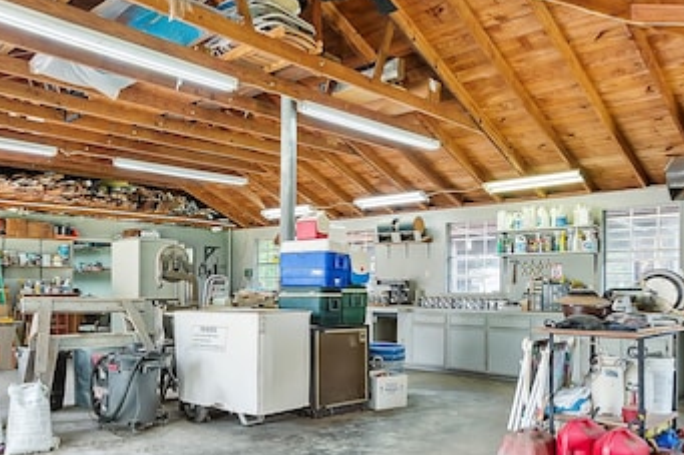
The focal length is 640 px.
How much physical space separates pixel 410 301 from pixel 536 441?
660 centimetres

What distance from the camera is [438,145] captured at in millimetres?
8557

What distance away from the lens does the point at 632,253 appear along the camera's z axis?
905 centimetres

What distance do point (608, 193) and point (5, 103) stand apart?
7860mm

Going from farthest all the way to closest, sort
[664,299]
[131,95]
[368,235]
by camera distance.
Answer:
[368,235]
[131,95]
[664,299]

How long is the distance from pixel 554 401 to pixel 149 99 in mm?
5490

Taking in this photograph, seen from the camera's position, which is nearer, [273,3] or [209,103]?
[273,3]

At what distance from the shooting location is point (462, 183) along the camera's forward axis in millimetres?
10291

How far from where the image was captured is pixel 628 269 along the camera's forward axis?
904 centimetres

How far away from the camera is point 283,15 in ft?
18.5

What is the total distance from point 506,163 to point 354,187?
267cm

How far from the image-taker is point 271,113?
8112 mm

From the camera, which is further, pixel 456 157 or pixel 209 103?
pixel 456 157

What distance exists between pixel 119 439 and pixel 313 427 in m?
1.72

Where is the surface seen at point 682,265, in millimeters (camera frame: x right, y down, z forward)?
(4127, 506, 8369)

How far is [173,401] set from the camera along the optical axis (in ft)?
21.5

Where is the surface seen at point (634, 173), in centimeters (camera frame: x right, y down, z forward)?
(364, -64, 864)

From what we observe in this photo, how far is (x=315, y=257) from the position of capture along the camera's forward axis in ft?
20.5

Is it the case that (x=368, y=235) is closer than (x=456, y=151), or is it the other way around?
(x=456, y=151)

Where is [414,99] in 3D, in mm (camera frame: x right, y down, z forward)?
(761, -1399, 7366)

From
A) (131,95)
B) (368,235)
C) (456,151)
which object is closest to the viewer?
(131,95)

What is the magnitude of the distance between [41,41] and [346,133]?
4186 millimetres

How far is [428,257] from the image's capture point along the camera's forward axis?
11.0 metres
